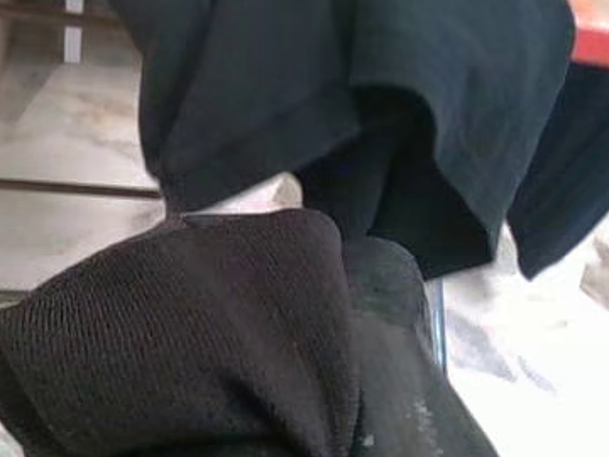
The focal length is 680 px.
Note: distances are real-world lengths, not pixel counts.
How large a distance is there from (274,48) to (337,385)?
0.687ft

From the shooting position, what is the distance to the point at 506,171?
0.315m

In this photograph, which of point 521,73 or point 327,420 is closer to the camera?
point 327,420

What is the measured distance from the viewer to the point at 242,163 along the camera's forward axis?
0.864ft

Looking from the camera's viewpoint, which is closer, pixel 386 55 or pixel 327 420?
pixel 327 420

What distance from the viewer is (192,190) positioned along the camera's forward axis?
270 mm

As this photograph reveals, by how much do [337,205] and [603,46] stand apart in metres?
0.161

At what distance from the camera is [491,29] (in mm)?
281

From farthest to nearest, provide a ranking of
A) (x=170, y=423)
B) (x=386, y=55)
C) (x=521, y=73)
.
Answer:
(x=521, y=73), (x=386, y=55), (x=170, y=423)

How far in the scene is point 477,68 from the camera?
274 mm

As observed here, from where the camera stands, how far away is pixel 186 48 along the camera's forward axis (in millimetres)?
252

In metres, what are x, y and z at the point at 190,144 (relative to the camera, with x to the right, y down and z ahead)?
(-0.044, -0.032, 0.260)

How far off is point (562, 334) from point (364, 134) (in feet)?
3.793

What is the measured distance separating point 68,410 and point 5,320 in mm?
11

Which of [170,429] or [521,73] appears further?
[521,73]

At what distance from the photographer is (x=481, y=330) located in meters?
1.265

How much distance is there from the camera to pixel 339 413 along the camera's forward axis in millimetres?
58

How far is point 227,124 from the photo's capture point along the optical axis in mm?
257

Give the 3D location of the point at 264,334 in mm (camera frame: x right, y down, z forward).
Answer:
(-4, 9, 60)

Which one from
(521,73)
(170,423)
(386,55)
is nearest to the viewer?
(170,423)

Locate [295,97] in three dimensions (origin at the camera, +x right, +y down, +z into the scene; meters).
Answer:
(-0.004, -0.048, 0.257)

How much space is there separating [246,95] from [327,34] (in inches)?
1.44
